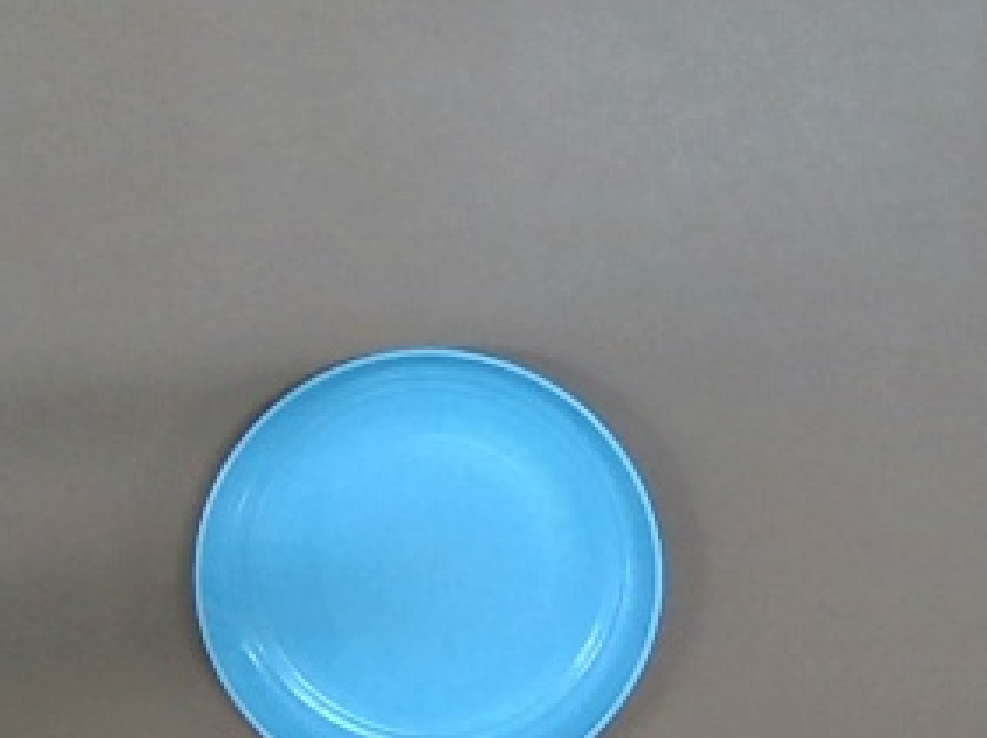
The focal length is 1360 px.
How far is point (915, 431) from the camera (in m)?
0.59
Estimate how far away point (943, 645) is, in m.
0.60
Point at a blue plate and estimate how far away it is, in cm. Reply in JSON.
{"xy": [432, 540], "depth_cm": 59.0}
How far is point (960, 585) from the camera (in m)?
0.60
